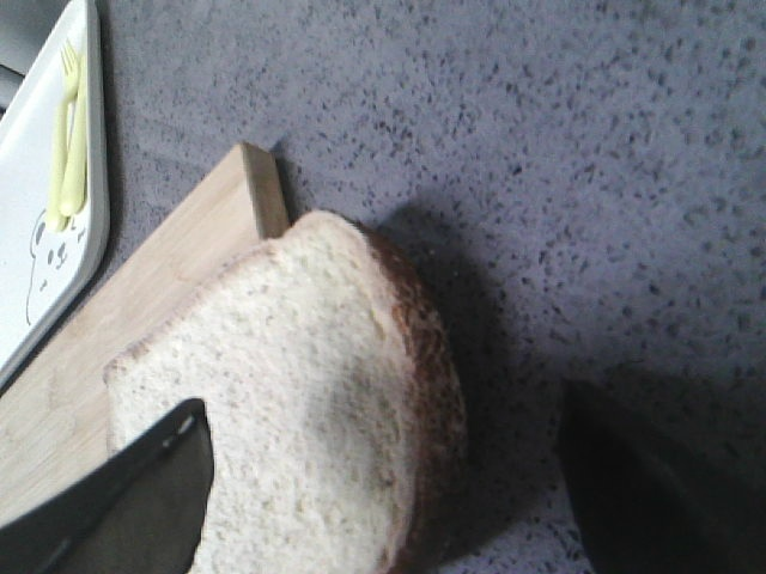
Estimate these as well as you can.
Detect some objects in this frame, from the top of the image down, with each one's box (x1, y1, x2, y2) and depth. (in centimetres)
1. white tray: [0, 0, 109, 389], 39.7 cm
2. yellow plastic fork: [45, 41, 80, 232], 38.1 cm
3. wooden cutting board: [0, 144, 288, 525], 29.4 cm
4. bread slice: [104, 212, 466, 574], 14.8 cm

